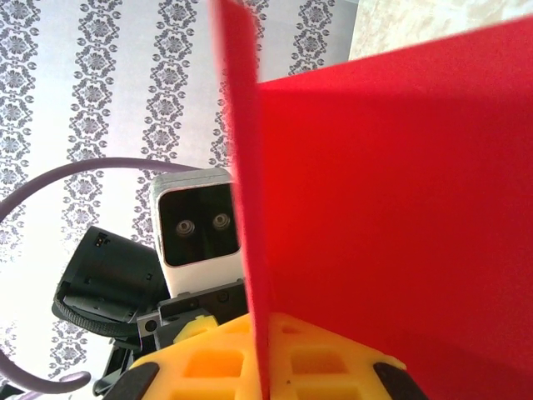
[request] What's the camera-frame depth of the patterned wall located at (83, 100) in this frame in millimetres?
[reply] That's 563 mm.
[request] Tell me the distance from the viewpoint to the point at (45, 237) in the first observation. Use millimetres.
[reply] Somewhere near 594 mm.
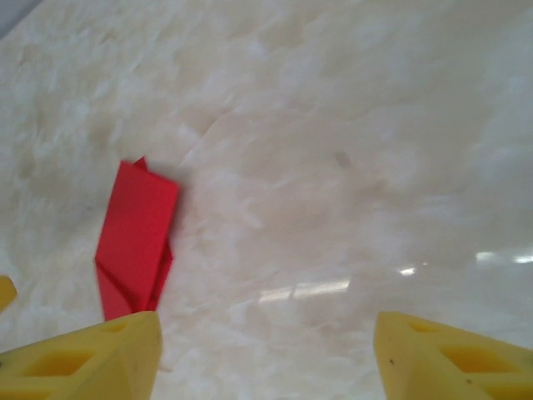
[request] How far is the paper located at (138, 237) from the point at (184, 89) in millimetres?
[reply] It comes to 127 mm.
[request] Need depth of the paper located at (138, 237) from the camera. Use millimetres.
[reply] The camera is 264 mm from the paper located at (138, 237).
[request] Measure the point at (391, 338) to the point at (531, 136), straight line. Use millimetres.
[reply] I get 146 mm.
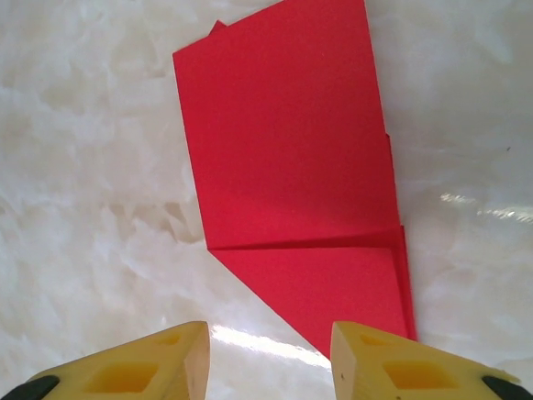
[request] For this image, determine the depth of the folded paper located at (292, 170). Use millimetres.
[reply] 161 mm from the camera.
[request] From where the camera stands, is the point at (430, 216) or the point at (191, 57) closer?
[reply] The point at (430, 216) sits closer.
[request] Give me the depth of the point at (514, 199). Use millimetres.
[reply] That's 135 mm.
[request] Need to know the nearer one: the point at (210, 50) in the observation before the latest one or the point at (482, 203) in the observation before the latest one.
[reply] The point at (482, 203) in the observation before the latest one is in front.
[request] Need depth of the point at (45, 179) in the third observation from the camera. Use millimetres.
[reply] Around 214 mm.
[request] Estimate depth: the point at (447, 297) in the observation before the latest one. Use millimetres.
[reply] Approximately 172 mm.
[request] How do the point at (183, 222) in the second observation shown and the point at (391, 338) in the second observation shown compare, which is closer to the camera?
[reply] The closer one is the point at (391, 338) in the second observation shown.
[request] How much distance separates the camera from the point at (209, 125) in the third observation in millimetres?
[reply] About 174 mm from the camera.
